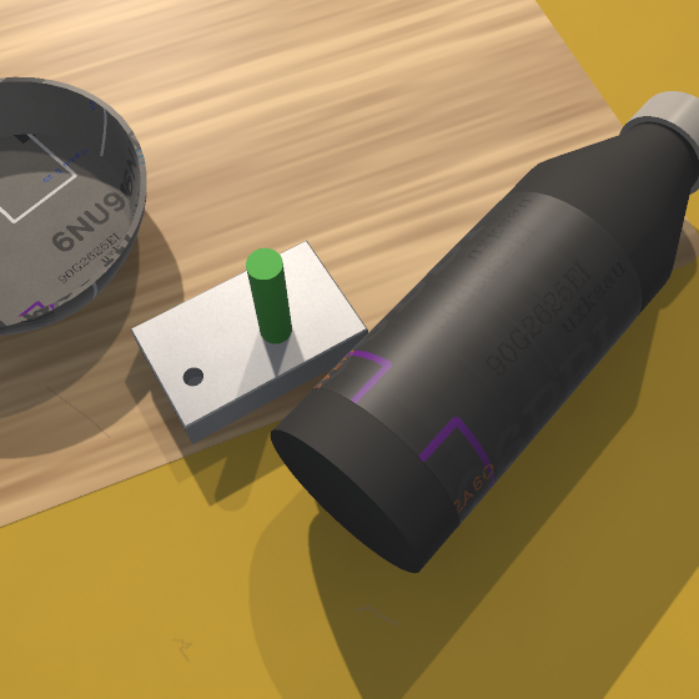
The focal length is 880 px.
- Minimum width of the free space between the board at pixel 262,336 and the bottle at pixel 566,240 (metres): 0.009
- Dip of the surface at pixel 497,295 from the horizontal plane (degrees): 4
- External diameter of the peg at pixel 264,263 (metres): 0.010
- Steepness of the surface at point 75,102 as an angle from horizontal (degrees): 72
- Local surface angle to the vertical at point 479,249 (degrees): 54
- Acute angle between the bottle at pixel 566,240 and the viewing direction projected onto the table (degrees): 43
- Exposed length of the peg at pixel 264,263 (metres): 0.037
